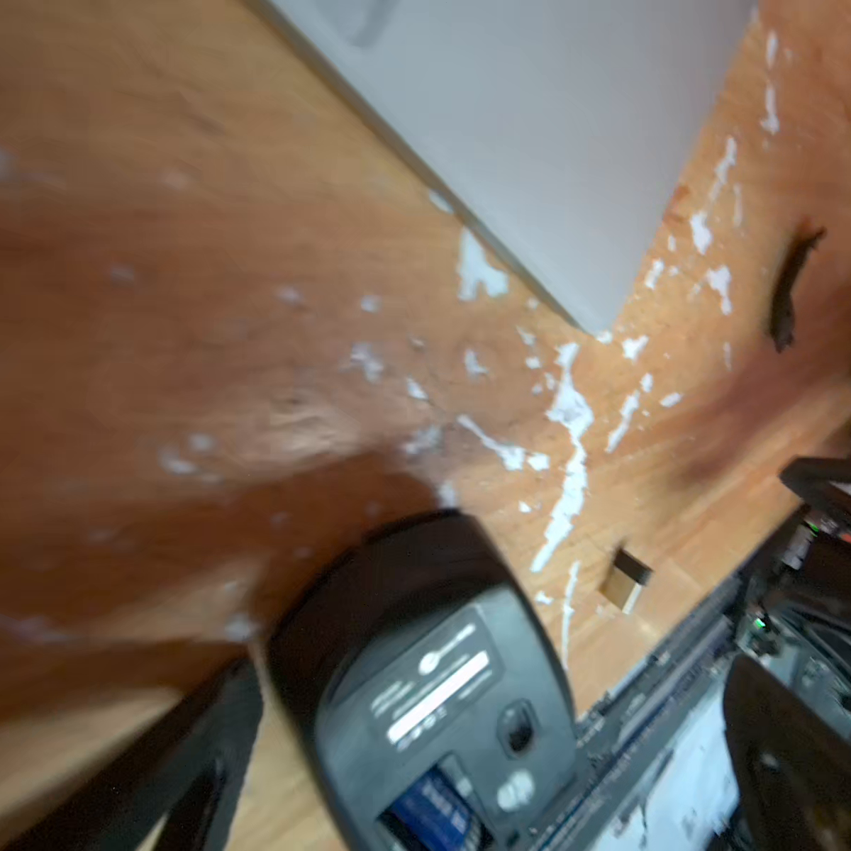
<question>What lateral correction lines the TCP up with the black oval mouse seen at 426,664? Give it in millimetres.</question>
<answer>Left: 11 mm</answer>
